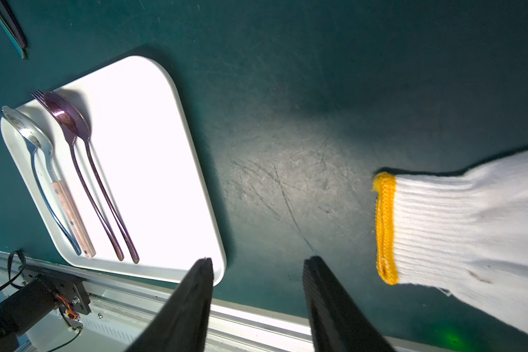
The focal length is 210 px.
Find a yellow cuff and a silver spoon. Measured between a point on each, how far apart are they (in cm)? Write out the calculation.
Yellow cuff: at (384, 183), depth ≈ 14.2 cm
Silver spoon: at (23, 124), depth ≈ 25.9 cm
Offset across the image ≈ 36.9 cm
Depth offset = 25.9 − 14.2 = 11.7 cm
Straight-line distance = √(offset across the image² + depth offset²) = √(36.9² + 11.7²) = 38.7 cm
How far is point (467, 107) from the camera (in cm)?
12.2
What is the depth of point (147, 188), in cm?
23.4
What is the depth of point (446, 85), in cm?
12.3
